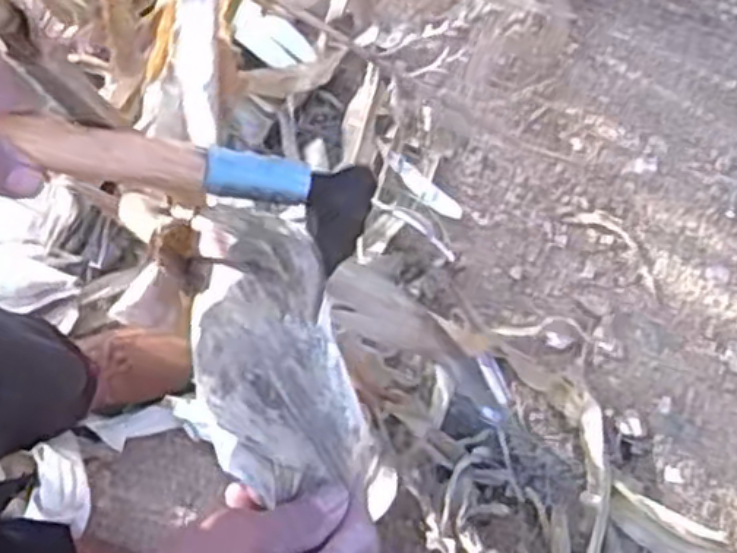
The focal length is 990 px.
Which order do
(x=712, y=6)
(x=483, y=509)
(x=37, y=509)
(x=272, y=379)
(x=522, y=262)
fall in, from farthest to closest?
(x=712, y=6) > (x=522, y=262) > (x=483, y=509) > (x=37, y=509) > (x=272, y=379)

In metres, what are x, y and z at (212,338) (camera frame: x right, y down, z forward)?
(-0.079, 0.031, 0.497)

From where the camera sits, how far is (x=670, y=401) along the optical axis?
1.536m

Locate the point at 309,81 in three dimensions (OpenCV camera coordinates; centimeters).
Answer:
(-8.8, -29.1, 147.3)

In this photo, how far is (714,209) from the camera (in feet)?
5.318

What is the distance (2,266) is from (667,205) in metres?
1.034

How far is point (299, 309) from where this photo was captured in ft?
1.637

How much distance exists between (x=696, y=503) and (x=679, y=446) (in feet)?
0.285

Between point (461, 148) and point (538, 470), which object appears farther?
point (461, 148)

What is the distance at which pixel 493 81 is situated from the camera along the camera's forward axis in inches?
64.78

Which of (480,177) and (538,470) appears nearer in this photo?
(538,470)

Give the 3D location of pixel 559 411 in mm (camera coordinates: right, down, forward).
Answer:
(282, 200, 1479)

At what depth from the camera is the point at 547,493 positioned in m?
1.447

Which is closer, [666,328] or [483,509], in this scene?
[483,509]

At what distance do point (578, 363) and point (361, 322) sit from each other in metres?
0.964

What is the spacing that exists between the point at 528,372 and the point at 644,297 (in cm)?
23.7

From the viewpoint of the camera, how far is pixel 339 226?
1.948ft

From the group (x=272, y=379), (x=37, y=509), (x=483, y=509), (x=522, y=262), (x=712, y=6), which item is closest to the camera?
(x=272, y=379)

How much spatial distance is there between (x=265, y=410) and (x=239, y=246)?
8.7 centimetres

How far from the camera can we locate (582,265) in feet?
5.237

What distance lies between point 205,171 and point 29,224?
3.419 ft

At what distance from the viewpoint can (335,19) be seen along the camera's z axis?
1.736m

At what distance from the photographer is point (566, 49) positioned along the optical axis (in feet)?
5.559
